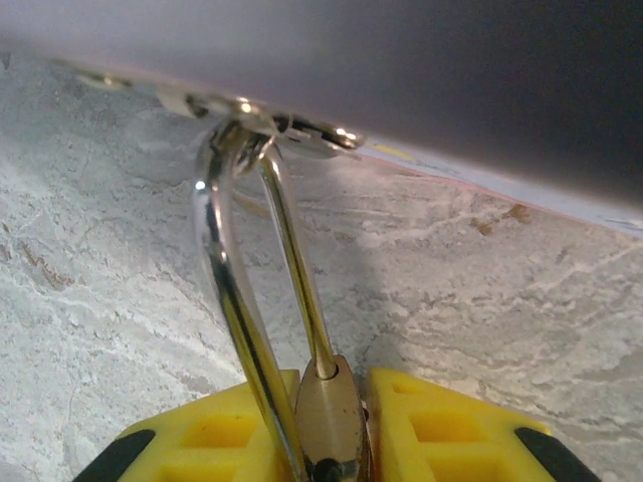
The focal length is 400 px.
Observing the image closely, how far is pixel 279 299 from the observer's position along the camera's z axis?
10.5 cm

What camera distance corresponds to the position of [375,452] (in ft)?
0.258

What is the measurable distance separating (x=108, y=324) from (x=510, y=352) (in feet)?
0.409

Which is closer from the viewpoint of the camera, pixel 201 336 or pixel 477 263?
pixel 477 263

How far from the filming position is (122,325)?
13.1 centimetres

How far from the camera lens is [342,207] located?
9.6 cm

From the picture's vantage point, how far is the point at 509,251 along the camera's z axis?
0.081 metres

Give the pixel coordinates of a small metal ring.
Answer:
(301, 131)

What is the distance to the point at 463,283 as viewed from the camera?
3.36 inches

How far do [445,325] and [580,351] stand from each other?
26 mm

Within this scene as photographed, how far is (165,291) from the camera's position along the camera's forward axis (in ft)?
0.400

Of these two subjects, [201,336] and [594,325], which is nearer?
[594,325]

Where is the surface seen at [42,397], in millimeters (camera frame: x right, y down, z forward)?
(-110, 61, 152)

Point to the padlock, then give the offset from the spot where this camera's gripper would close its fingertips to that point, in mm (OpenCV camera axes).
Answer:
[329, 427], offset (-1, 0, -18)

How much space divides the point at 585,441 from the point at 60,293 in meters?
0.165

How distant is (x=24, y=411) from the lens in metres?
0.157

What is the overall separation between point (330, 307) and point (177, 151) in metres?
0.066

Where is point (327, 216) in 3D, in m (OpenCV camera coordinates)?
(0.000, -0.006, 0.098)
